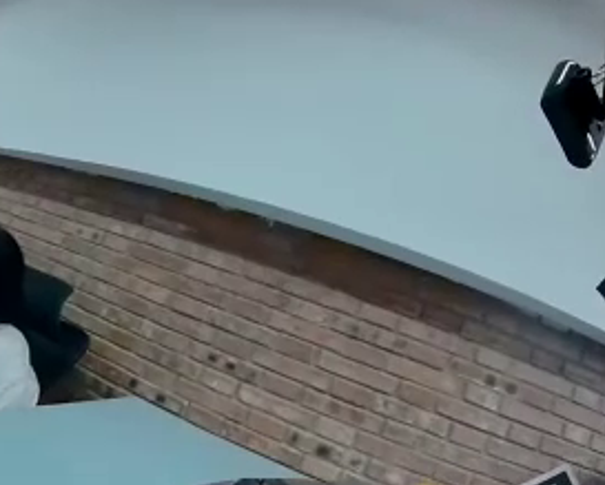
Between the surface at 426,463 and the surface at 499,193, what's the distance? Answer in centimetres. 79.7 centimetres
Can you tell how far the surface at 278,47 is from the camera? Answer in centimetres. 120.7 centimetres
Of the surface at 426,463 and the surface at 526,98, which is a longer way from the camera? The surface at 526,98
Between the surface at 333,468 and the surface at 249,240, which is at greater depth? The surface at 249,240
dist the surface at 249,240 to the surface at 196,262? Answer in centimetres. 18.7 centimetres
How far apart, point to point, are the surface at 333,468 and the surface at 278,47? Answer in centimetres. 141.4 centimetres
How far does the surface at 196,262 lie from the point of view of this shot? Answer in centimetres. 104.9 centimetres
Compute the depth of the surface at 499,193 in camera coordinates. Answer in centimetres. 94.6 centimetres
